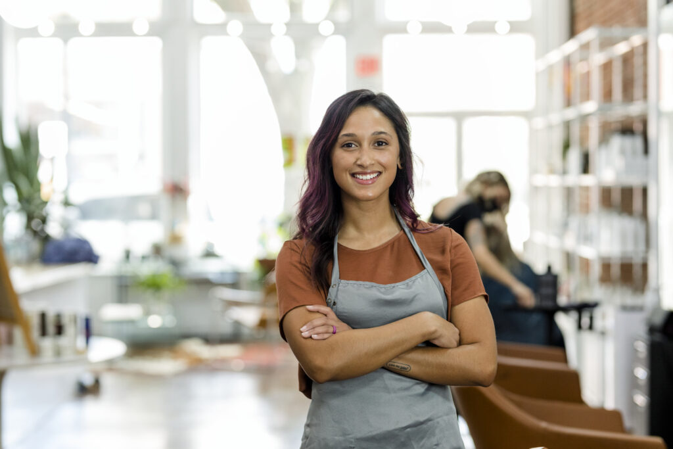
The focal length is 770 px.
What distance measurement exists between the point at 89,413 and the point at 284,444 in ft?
5.52

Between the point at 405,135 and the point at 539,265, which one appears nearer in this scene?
the point at 405,135

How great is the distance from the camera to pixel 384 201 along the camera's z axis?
1.89 metres

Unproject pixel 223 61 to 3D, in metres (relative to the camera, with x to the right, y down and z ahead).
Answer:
(-1.31, -1.88, 8.92)

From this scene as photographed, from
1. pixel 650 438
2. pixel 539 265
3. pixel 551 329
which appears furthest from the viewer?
pixel 539 265

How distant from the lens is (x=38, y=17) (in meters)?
8.78

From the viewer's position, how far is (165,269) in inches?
322

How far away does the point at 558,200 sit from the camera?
290 inches

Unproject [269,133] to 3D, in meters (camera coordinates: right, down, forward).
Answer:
(-0.78, -1.05, 9.00)

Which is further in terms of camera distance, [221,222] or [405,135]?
[221,222]

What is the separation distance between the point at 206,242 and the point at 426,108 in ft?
9.74

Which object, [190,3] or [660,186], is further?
[190,3]

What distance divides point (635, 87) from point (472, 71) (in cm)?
328

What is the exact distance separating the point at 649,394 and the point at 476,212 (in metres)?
1.38

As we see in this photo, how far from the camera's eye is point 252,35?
8.83m

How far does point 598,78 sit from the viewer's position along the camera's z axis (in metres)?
5.69

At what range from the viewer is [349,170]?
181cm

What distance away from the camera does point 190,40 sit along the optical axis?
8.80 meters

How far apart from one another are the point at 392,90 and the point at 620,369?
195 inches

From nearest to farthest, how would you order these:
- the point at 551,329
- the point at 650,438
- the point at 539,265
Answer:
the point at 650,438 < the point at 551,329 < the point at 539,265

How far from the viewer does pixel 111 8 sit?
8812 millimetres

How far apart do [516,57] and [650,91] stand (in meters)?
4.29

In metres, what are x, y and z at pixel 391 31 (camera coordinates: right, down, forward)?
(0.62, -2.18, 8.76)
